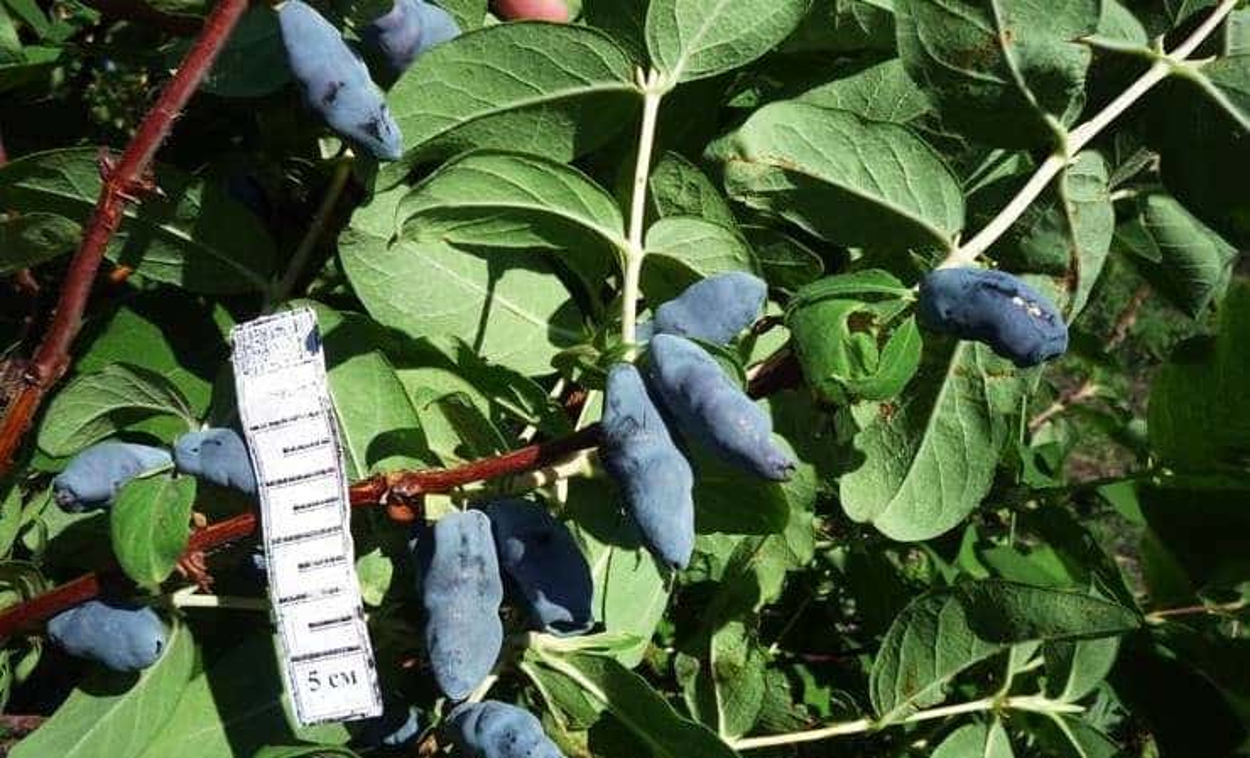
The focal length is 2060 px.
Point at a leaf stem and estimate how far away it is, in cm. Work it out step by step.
Position in the image: (911, 720)
Edges: (732, 743), (1080, 706)
Span in pixels = sqrt((1080 - 732)^2 + (743 - 706)^2) = 350 px
Physical span: about 7.8 cm
Depth = focal length * physical span / span in pixels = 2060 * 7.8 / 350 = 45.9 cm
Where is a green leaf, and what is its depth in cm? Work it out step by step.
Position in the image: (975, 637)
Edges: (874, 671), (1134, 613)
Span in pixels = sqrt((1134 - 874)^2 + (671 - 613)^2) = 266 px
Physical span: about 5.5 cm
Depth = focal length * physical span / span in pixels = 2060 * 5.5 / 266 = 42.6 cm
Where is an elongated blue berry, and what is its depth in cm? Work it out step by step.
Position in the image: (647, 468)
Edges: (614, 367), (683, 568)
Span in pixels = sqrt((683 - 614)^2 + (568 - 367)^2) = 213 px
Physical span: about 3.4 cm
Depth = focal length * physical span / span in pixels = 2060 * 3.4 / 213 = 32.9 cm
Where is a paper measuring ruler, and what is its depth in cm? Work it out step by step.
Position in the image: (304, 517)
Edges: (271, 318), (338, 720)
Span in pixels = sqrt((338 - 271)^2 + (720 - 318)^2) = 408 px
Physical span: about 6.9 cm
Depth = focal length * physical span / span in pixels = 2060 * 6.9 / 408 = 34.8 cm
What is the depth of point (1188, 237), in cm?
44.3
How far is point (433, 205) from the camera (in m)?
0.36
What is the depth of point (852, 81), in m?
0.42
